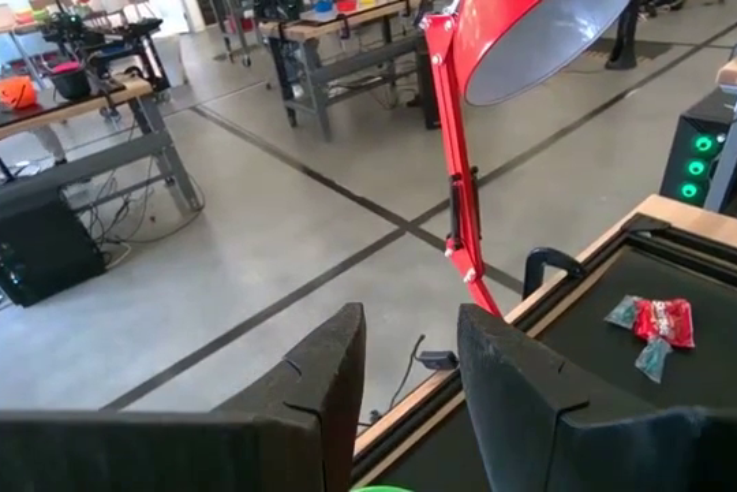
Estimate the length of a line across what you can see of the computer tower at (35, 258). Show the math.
Physical size: about 54.4 cm
Edges: (11, 204), (51, 294)
Size in pixels = sqrt((51 - 11)^2 + (294 - 204)^2) = 98 px
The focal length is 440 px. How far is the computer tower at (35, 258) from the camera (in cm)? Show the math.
Depth = focal length * physical size / size in pixels = 440 * 54.4 / 98 = 244.2 cm
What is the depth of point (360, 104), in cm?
420.1
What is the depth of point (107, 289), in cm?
246.4
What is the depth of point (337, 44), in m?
3.674
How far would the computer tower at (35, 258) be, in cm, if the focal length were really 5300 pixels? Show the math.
Depth = focal length * physical size / size in pixels = 5300 * 54.4 / 98 = 2942.0 cm
